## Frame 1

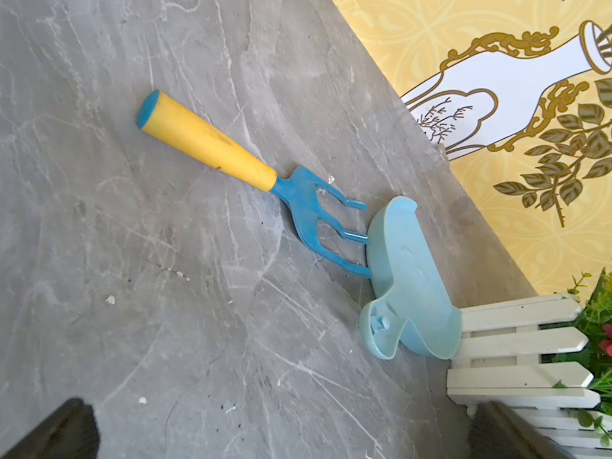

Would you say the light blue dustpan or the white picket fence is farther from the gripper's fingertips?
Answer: The white picket fence.
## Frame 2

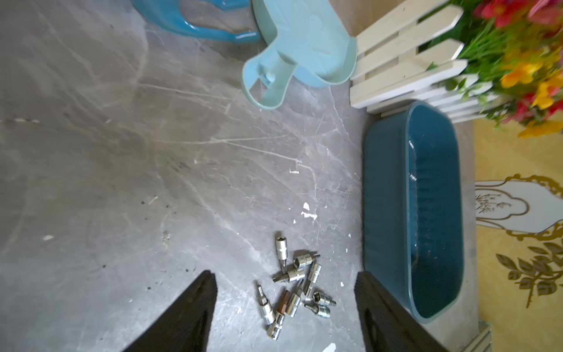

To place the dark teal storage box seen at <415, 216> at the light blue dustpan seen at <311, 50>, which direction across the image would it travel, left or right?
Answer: Left.
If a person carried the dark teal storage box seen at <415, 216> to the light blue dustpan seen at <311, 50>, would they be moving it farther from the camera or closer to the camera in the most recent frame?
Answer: Closer.
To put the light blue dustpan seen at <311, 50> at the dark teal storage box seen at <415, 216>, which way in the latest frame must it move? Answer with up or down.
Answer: Down.
